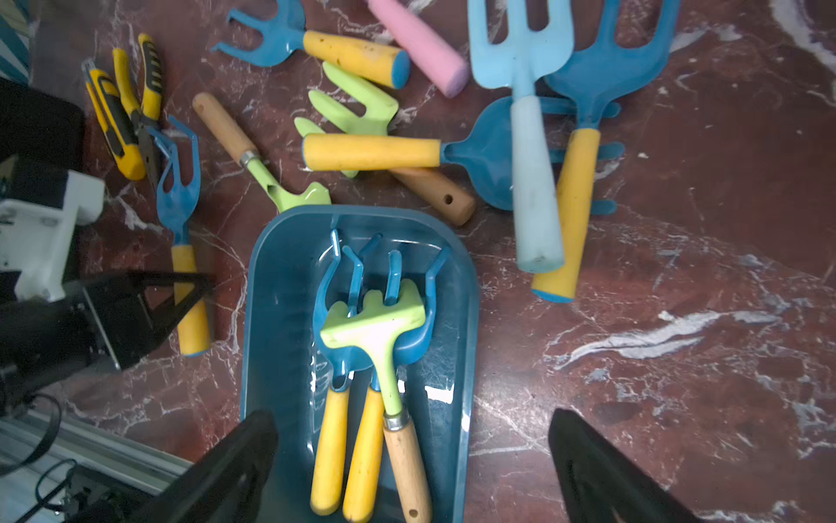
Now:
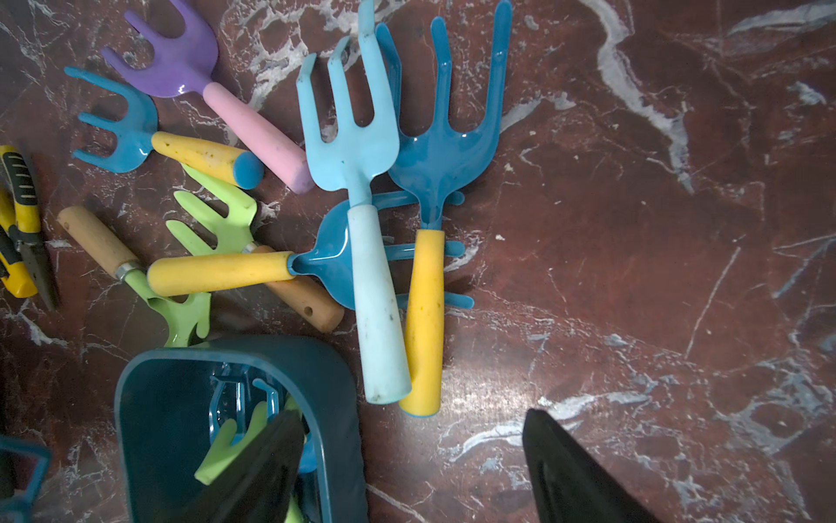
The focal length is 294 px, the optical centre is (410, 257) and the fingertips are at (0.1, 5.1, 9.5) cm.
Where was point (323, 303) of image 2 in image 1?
[461, 194]
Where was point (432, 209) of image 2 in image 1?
[592, 112]
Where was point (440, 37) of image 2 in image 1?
out of view
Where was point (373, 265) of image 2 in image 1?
[540, 147]
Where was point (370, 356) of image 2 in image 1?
[533, 223]
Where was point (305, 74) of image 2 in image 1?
out of view
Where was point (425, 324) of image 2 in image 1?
[577, 212]
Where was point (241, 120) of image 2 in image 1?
[403, 22]
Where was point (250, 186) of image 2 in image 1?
[399, 85]
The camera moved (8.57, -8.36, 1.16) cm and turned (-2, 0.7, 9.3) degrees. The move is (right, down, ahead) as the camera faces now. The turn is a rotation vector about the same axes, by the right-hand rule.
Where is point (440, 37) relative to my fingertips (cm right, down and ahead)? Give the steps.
Match in image 1: out of view, so can't triangulate
Depth ≈ 17.0 cm
Right of the camera ≈ 1.7 cm
Down from the camera ≈ -11.8 cm
From the fingertips = (right, down, depth) − fingertips = (1.7, -11.8, 17.0) − (0.1, 5.1, 9.5) = (1.6, -16.9, 7.5) cm
Between the fingers? no
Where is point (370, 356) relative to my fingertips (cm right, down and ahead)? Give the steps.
Match in image 1: (533, 223)
Lens distortion: small
Without the rotation = (533, 223) rotated by (2, -0.7, -9.3) degrees = (522, 194)
Parallax in y = 194 − 356 = -162 px
Pixels from centre = 194 − 257 = -63 px
Depth = (focal length × move down − pixels from centre × move ahead) ÷ parallax = (294 × (-8.36) − (-63) × 1.16) ÷ (-162) = (-2457.84 − (-73.08)) ÷ (-162) = -2384.76 ÷ (-162) = 14.7 cm
Right of the camera ≈ -2.0 cm
Down from the camera ≈ 4.7 cm
From the fingertips = (right, down, depth) − fingertips = (-2.0, 4.7, 14.7) − (0.1, 5.1, 9.5) = (-2.1, -0.4, 5.2) cm
Between the fingers? no
